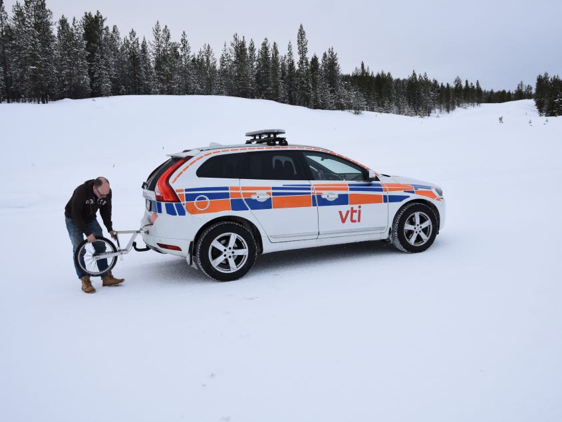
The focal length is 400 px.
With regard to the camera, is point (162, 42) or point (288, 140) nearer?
point (288, 140)

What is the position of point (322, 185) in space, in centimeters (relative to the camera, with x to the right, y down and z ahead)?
(57, -35, 535)

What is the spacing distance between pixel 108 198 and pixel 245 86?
6284 centimetres

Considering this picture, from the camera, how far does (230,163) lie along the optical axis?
503 centimetres

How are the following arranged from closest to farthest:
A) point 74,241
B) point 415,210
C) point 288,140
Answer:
point 74,241
point 415,210
point 288,140

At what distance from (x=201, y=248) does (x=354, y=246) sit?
2746 mm

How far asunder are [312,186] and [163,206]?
6.31ft

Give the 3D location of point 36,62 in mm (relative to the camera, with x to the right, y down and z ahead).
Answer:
(-28838, -17451, 46945)

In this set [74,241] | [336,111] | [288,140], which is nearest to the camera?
[74,241]

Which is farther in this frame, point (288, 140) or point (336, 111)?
point (336, 111)

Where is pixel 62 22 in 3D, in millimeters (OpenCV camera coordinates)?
(-34126, -29329, 62126)

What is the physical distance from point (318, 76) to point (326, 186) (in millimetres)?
58914

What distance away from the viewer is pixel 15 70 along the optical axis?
53.7 meters

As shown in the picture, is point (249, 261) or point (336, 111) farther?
point (336, 111)

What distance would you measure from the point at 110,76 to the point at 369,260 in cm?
6242

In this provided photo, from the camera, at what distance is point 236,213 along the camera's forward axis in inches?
193

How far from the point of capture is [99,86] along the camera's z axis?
56.4 m

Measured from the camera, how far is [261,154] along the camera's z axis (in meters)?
5.23

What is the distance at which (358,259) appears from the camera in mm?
5647

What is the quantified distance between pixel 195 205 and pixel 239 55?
232 feet

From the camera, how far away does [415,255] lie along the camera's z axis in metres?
5.75

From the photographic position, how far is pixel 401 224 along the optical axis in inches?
227
